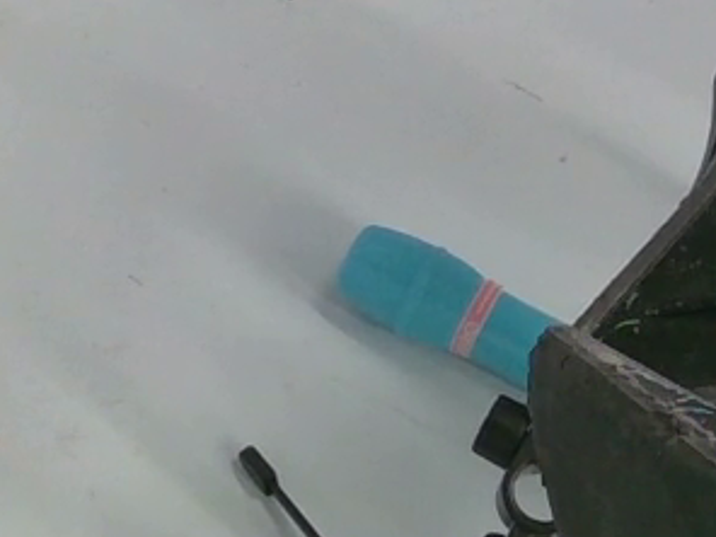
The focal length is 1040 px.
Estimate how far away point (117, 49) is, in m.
0.618
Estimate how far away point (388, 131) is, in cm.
57.2
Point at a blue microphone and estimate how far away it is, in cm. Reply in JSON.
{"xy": [414, 286], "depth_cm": 47.4}
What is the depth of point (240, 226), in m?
0.543
